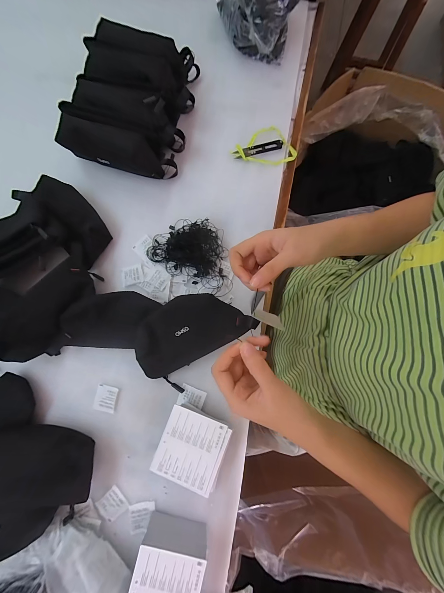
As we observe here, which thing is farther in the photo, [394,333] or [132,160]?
[132,160]

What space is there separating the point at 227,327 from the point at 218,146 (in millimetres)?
393

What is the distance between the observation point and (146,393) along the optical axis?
385 mm

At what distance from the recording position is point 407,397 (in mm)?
207

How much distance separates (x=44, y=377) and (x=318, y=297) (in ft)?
1.60

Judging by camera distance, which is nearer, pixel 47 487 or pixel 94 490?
pixel 47 487

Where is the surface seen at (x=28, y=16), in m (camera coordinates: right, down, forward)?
(-0.472, -0.680, 0.559)

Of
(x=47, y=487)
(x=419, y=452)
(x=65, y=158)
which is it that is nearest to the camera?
(x=419, y=452)

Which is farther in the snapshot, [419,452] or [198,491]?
[198,491]

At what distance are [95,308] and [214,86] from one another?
1.742 feet

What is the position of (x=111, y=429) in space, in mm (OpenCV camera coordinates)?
(-185, 223, 383)

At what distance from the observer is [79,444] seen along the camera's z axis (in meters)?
0.35

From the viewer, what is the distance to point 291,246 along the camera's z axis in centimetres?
25.6

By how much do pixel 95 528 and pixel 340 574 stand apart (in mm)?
524

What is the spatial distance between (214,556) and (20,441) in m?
0.34

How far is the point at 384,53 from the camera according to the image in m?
1.19

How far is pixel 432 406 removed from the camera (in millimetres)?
187

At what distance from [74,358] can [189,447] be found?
0.25 meters

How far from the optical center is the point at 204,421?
36.0cm

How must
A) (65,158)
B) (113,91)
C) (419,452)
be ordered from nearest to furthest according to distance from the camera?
(419,452) < (113,91) < (65,158)

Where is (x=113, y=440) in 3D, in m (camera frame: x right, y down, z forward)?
(-0.181, 0.241, 0.382)

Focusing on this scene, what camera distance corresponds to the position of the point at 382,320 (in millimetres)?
251

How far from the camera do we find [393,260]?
0.841 ft
